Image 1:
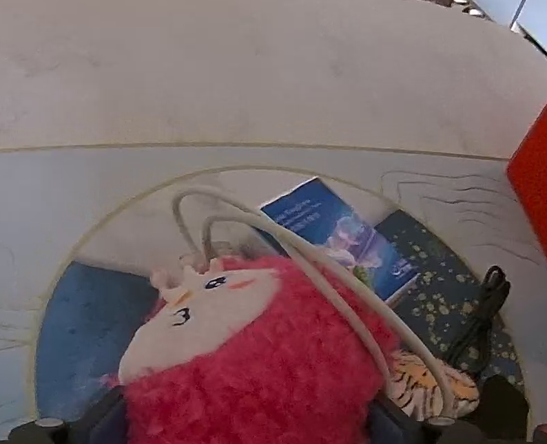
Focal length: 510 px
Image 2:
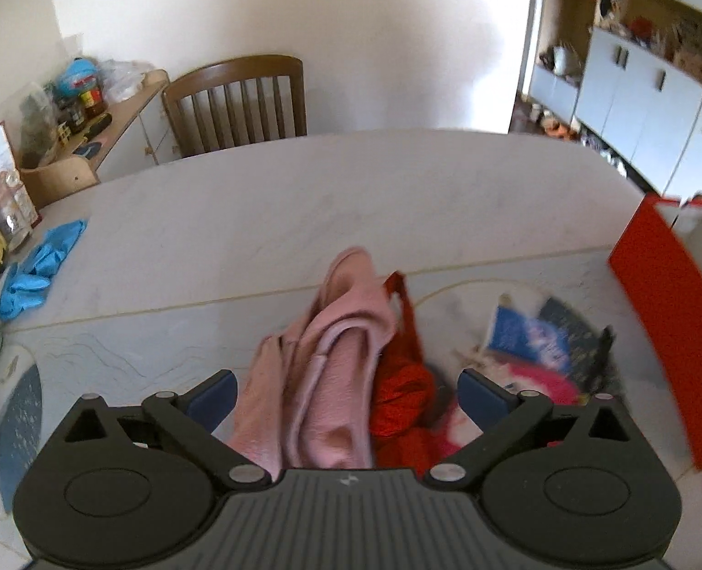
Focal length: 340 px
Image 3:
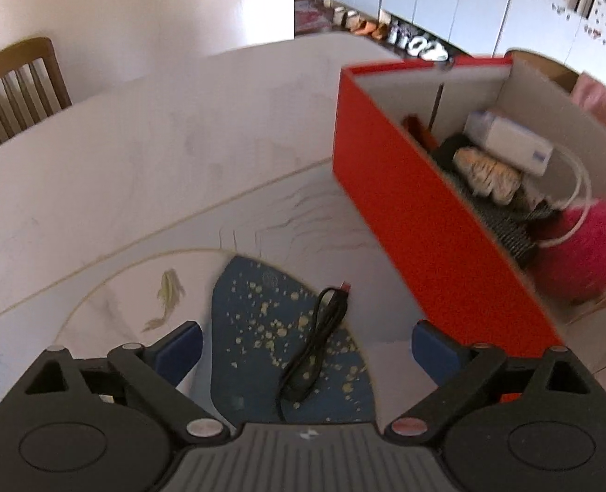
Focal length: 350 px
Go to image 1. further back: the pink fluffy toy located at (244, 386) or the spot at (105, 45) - the spot at (105, 45)
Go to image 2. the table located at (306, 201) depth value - 411 mm
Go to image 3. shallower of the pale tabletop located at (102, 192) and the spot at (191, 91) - the pale tabletop located at (102, 192)
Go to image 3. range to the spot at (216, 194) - 299 mm
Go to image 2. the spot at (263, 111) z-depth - 994 mm
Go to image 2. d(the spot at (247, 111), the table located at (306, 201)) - 792 mm
